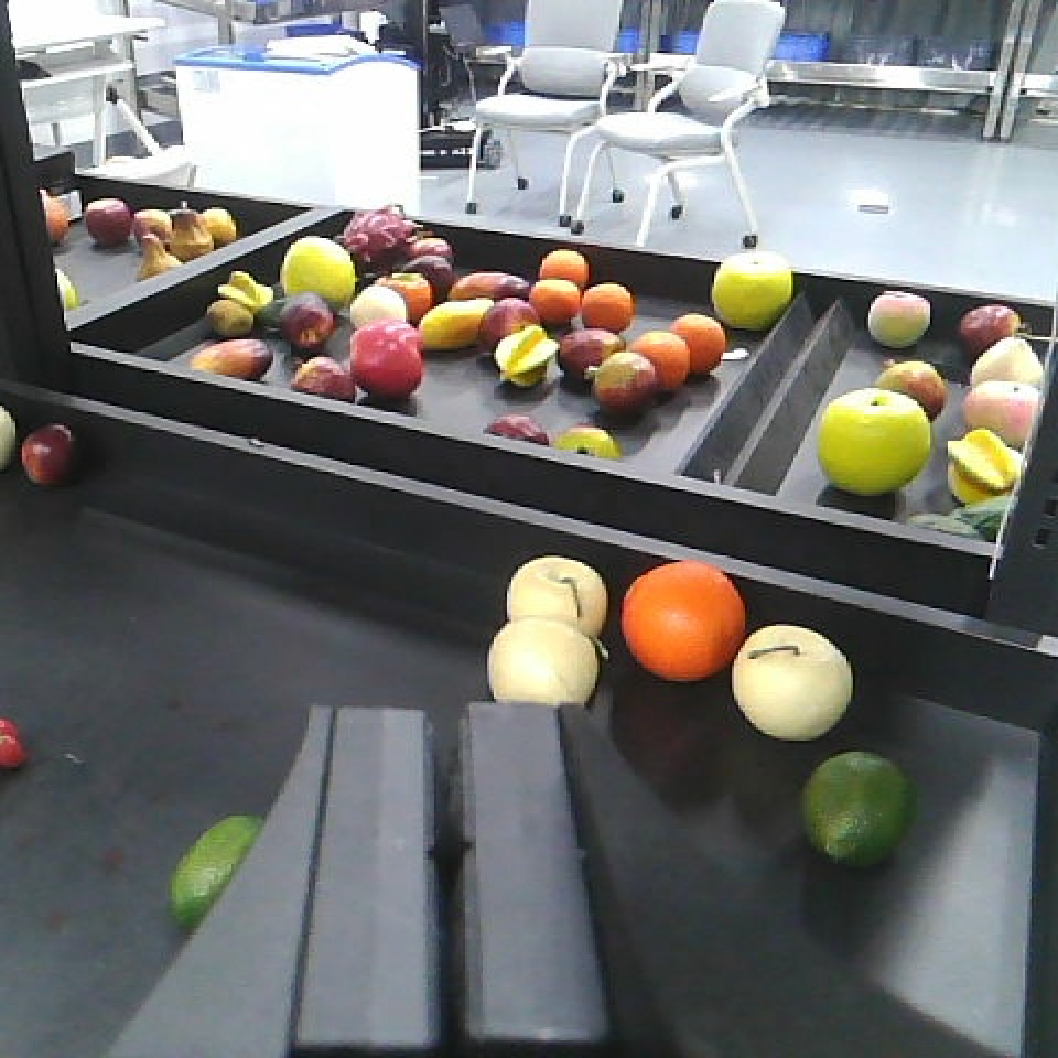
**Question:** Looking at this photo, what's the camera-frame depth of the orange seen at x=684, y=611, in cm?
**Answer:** 81.4 centimetres

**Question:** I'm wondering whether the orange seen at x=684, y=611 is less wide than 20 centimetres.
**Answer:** Yes

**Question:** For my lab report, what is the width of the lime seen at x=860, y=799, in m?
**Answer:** 0.065 metres

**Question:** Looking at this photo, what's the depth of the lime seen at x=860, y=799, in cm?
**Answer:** 67.3 centimetres

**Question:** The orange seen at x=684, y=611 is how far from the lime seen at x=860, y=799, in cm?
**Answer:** 18.8 centimetres

